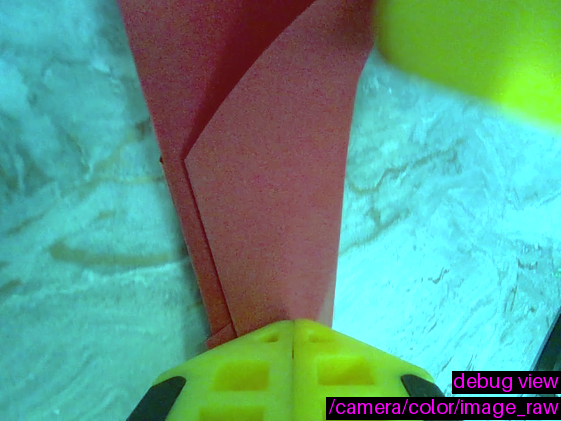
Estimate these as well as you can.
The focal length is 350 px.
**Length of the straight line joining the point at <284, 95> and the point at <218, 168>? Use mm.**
around 24 mm

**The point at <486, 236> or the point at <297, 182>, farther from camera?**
the point at <486, 236>

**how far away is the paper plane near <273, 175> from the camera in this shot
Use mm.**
around 79 mm

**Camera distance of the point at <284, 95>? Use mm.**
around 79 mm

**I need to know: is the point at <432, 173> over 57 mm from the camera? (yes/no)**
yes

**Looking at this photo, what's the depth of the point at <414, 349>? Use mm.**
around 138 mm

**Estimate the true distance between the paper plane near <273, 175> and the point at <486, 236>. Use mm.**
around 134 mm

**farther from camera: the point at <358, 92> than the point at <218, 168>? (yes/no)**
yes

